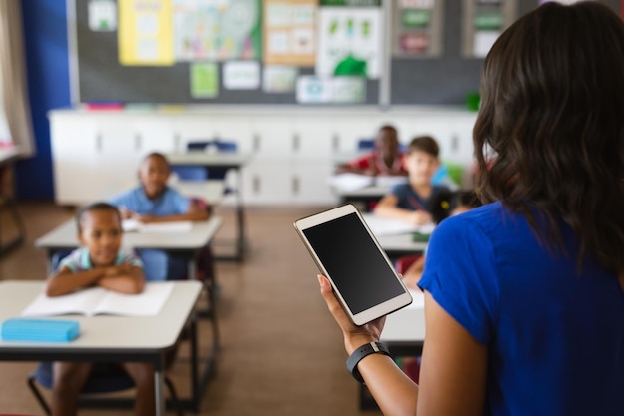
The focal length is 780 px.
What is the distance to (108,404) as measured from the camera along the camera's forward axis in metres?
3.20

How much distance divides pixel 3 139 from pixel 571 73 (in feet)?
23.1

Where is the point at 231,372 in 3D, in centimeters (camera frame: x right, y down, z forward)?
(-37, 77, 364)

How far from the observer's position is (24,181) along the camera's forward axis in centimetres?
779

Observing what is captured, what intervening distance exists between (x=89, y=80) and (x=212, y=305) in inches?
172

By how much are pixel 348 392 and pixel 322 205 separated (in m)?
4.22

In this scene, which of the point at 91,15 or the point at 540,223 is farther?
the point at 91,15

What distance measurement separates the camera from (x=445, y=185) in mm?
4477

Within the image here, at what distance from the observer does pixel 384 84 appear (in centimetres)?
754

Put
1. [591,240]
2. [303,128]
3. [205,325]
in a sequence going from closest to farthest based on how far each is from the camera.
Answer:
[591,240] < [205,325] < [303,128]

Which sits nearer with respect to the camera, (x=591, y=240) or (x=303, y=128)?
(x=591, y=240)

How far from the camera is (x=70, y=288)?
2576mm

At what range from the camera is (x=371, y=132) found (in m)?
7.33

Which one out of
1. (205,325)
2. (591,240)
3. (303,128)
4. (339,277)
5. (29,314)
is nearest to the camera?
(591,240)

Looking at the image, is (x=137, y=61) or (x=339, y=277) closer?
(x=339, y=277)

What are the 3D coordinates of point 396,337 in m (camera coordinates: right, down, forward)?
(0.23, 0.36, 2.18)

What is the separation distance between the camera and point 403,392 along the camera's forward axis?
1.11 metres

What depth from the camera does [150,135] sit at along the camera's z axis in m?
7.34

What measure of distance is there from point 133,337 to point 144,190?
1.93m

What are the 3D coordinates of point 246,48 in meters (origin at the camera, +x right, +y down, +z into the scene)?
(-0.63, -1.53, 7.50)

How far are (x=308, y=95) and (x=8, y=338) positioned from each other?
566 centimetres

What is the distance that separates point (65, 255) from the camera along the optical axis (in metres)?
3.04

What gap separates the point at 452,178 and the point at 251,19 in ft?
7.94
